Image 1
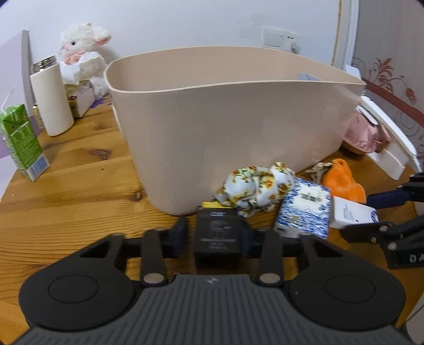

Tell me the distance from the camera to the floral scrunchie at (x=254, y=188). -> Relative to the camera, the floral scrunchie at (x=254, y=188) sits at a depth of 12.9 centimetres.
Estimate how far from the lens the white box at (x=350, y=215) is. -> From the lens, the white box at (x=350, y=215) is about 15.3 centimetres away.
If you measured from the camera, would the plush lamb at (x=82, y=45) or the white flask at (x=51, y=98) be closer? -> Looking at the plush lamb at (x=82, y=45) and the white flask at (x=51, y=98), what sits nearer the lens is the white flask.
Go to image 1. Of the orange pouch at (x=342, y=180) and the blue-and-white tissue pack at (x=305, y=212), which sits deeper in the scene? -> Between the orange pouch at (x=342, y=180) and the blue-and-white tissue pack at (x=305, y=212), the more distant from the lens is the orange pouch.
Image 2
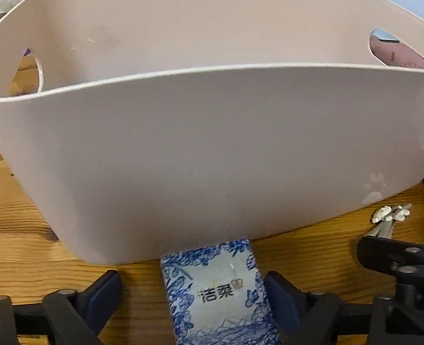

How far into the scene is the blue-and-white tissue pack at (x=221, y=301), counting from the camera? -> The camera is separated from the blue-and-white tissue pack at (x=221, y=301) by 12.9 centimetres.
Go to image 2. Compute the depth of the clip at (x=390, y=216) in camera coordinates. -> The depth at the clip at (x=390, y=216) is 18.3 centimetres.
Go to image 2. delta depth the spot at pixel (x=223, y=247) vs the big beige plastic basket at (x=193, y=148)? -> The depth of the spot at pixel (x=223, y=247) exceeds that of the big beige plastic basket at (x=193, y=148) by 5.3 centimetres.
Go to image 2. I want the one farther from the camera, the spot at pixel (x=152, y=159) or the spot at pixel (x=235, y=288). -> Depth comparison of the spot at pixel (x=152, y=159) and the spot at pixel (x=235, y=288): the farther is the spot at pixel (x=235, y=288).
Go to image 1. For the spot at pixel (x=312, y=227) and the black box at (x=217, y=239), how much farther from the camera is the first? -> The camera's distance to the spot at pixel (x=312, y=227) is greater than its distance to the black box at (x=217, y=239) by 2.0 centimetres.
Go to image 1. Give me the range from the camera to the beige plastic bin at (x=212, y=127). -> From where the picture was taken, the beige plastic bin at (x=212, y=127) is about 11.7 centimetres away.
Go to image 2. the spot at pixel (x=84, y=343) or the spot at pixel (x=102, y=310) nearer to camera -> Between the spot at pixel (x=84, y=343) and the spot at pixel (x=102, y=310), the one closer to the camera is the spot at pixel (x=84, y=343).
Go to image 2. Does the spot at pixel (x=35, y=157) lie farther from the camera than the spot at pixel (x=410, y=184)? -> no
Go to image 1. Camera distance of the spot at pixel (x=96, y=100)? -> The depth at the spot at pixel (x=96, y=100) is 41.6 centimetres.
